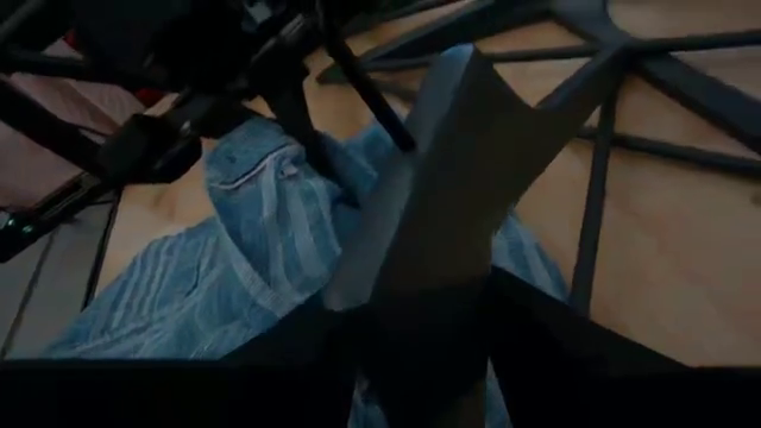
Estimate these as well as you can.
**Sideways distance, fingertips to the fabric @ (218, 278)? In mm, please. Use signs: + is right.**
-127

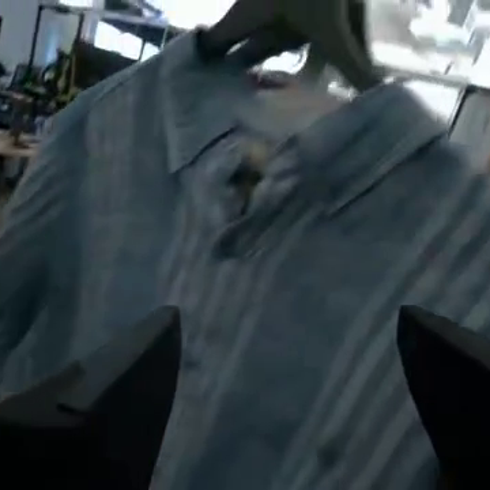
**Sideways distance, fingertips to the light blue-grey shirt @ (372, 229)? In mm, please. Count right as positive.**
64

